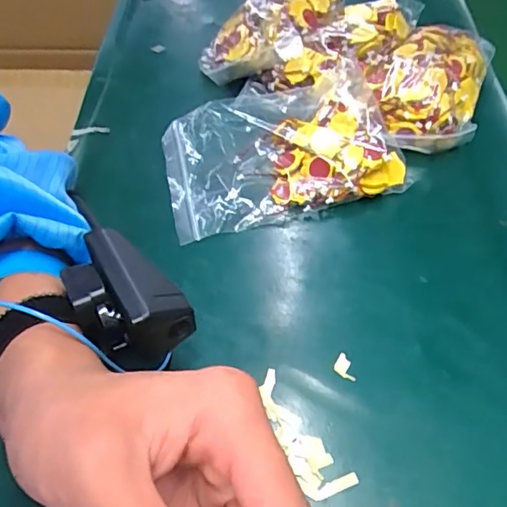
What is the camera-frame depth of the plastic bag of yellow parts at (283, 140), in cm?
38.4
